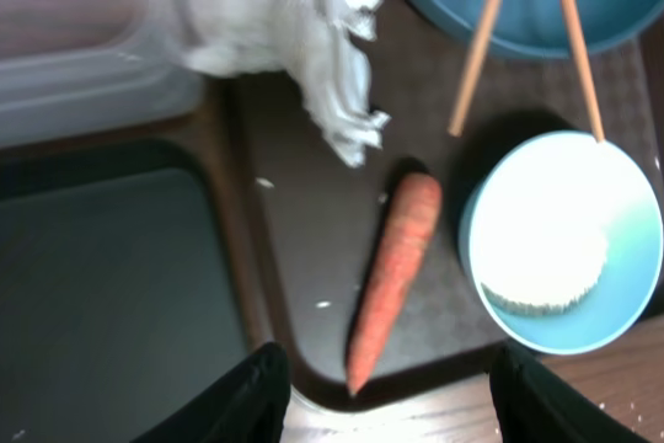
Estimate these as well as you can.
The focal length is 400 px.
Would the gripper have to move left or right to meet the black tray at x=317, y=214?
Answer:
Relative to the gripper, the black tray at x=317, y=214 is on the left.
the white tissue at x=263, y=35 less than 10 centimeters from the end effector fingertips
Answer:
No.
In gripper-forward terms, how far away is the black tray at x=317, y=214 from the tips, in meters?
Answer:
The approach depth from the fingertips to the black tray at x=317, y=214 is about 0.140 meters.
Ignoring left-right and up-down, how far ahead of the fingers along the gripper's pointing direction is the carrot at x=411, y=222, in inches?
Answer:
The forward distance from the fingertips along the approach axis to the carrot at x=411, y=222 is 4.9 inches.
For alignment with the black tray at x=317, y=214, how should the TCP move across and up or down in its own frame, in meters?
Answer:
The alignment correction needed for the black tray at x=317, y=214 in the gripper's own frame is 0.040 meters left and 0.026 meters down.
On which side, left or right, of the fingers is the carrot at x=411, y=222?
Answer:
Measured against the claw, the carrot at x=411, y=222 lies right.
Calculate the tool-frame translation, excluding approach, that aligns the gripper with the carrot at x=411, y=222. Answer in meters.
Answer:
To line the gripper up with the carrot at x=411, y=222 in its own frame, it should move 0.013 meters right and 0.023 meters down.
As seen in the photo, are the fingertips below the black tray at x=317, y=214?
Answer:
Yes.
